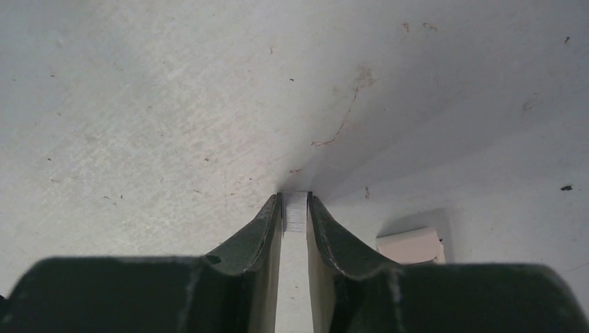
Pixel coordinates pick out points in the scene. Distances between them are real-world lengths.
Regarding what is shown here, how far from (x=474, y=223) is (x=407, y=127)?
2.71 inches

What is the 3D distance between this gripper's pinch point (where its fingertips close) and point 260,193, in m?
0.017

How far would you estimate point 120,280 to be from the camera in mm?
32

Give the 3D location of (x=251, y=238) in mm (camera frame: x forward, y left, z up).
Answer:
(89, 13, -21)

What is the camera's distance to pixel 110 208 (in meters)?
0.160

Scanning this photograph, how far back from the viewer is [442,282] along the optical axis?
3.2 centimetres

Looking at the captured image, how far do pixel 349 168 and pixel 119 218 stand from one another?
0.127 metres

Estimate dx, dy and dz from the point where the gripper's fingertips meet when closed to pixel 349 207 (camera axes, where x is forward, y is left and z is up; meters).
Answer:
(0.004, -0.028, -0.004)

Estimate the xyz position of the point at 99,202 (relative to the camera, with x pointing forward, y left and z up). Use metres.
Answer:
(0.158, 0.105, -0.019)

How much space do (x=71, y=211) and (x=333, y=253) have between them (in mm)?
157

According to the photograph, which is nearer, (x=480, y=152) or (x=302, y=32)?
(x=302, y=32)

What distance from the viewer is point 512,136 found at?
0.431ft

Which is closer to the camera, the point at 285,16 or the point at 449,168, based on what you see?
the point at 285,16

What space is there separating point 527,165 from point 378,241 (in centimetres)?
7.8

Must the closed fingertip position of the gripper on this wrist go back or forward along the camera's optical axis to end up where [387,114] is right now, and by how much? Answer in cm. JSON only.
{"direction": "back", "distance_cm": 2.1}

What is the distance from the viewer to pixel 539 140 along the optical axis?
0.132 metres

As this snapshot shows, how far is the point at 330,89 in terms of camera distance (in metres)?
0.124

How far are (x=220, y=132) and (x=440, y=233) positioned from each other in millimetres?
125

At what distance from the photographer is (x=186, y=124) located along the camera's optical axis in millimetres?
134

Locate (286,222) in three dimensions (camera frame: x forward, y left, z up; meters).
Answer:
(0.160, 0.006, -0.030)

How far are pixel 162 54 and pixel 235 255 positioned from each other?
9.0 cm

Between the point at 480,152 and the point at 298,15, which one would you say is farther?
the point at 480,152

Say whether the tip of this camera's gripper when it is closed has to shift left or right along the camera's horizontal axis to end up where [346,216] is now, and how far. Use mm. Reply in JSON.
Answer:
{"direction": "right", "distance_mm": 28}

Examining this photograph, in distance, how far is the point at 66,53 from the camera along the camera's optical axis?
12.1 cm

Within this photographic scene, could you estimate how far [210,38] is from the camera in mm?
117
